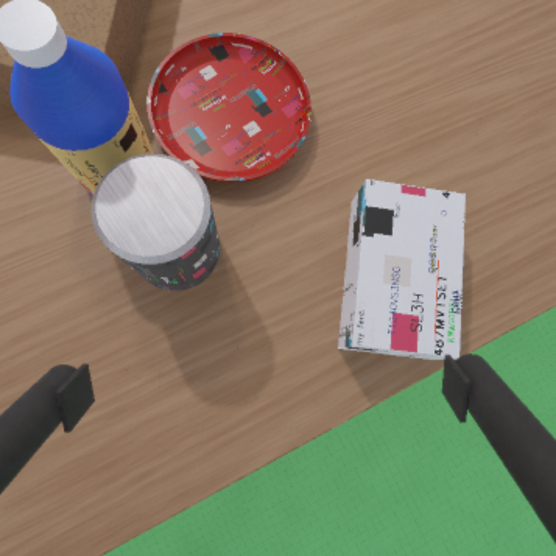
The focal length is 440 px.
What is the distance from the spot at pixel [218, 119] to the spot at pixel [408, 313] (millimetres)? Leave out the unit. 244
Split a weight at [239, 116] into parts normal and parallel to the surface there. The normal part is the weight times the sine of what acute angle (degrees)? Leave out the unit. 90
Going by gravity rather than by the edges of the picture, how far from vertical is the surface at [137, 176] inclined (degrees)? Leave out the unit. 90
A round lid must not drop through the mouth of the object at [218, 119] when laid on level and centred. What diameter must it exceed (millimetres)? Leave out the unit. 139
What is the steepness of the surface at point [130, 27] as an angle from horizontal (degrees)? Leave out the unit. 90
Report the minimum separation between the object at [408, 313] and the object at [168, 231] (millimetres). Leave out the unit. 112
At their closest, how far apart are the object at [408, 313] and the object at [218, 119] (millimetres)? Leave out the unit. 66
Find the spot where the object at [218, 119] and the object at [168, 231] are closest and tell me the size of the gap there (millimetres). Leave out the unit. 28
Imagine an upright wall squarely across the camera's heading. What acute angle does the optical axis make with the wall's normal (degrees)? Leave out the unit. 78
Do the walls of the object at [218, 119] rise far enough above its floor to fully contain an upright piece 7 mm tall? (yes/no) Yes
